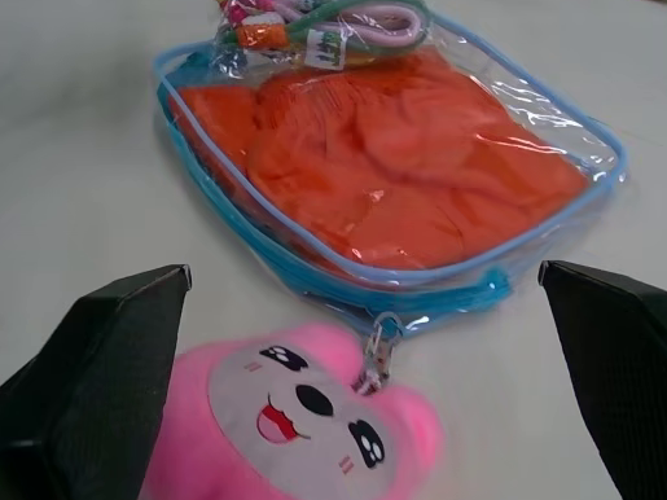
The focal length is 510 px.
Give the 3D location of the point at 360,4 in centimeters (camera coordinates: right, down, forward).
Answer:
(1.6, -14.6, 30.3)

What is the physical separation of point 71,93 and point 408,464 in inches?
13.71

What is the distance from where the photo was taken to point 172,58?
329 millimetres

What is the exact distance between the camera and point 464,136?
0.927 ft

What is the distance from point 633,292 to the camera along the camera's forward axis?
74 mm

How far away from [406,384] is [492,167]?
12.8 centimetres

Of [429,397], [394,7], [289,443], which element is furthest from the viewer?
[394,7]

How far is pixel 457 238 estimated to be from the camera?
237mm

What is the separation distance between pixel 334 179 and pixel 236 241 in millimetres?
60

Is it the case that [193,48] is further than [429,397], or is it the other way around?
[193,48]

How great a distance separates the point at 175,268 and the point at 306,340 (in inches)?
3.79

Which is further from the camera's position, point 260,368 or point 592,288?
point 260,368

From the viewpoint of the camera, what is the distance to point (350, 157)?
0.278 metres

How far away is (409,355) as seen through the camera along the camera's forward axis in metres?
0.221

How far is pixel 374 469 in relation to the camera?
140 mm

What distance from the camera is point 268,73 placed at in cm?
32.2

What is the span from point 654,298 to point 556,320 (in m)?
0.027

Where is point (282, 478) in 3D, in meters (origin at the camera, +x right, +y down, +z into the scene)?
(-0.013, 0.057, 0.127)

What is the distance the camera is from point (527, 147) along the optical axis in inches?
11.26

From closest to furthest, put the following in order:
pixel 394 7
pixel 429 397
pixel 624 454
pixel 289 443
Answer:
pixel 624 454 < pixel 289 443 < pixel 429 397 < pixel 394 7

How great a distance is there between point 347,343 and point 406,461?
5.3 cm

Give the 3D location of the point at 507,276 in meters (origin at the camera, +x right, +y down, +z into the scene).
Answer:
(0.077, 0.012, 0.224)

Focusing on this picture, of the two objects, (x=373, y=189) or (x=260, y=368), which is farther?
(x=373, y=189)
